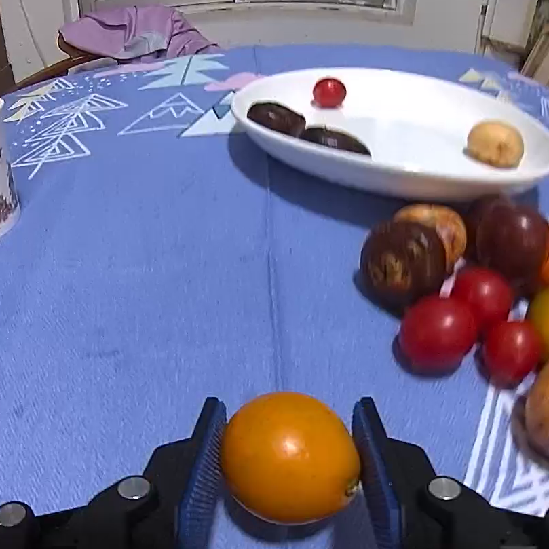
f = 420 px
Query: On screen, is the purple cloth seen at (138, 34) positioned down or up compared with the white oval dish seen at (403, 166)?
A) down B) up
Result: B
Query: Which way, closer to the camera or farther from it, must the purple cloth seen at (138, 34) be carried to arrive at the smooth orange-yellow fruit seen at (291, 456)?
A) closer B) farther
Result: A
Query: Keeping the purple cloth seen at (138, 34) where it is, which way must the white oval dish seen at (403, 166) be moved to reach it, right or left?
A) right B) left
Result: B
